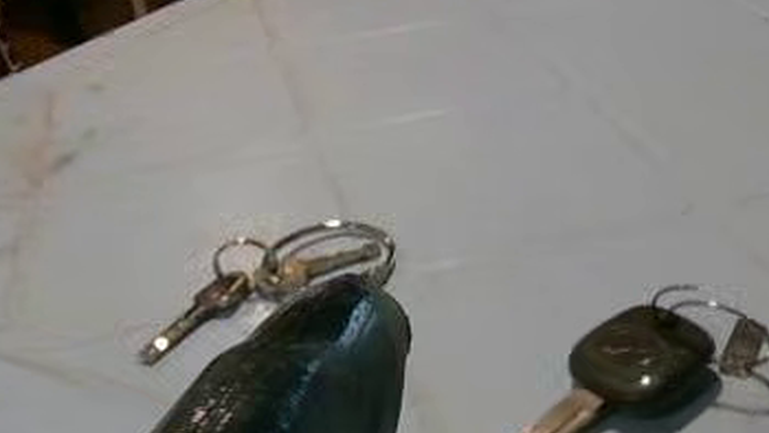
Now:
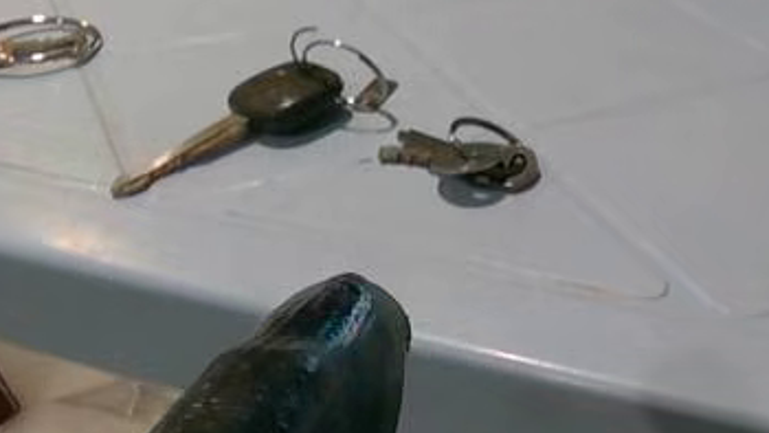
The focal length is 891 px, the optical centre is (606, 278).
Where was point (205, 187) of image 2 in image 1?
out of view
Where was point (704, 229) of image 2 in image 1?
out of view
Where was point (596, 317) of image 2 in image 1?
out of view
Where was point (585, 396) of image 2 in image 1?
out of view
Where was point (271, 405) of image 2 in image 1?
on the gripper
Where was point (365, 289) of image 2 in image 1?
on the gripper
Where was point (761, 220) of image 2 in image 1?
out of view
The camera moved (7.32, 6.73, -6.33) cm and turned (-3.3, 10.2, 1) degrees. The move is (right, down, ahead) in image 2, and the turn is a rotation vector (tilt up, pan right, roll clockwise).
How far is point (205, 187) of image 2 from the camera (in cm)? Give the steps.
In image 1: out of view, so can't triangulate
Estimated depth: about 26.0 cm
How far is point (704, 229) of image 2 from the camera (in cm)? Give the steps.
In image 1: out of view, so can't triangulate
Estimated depth: about 24.6 cm
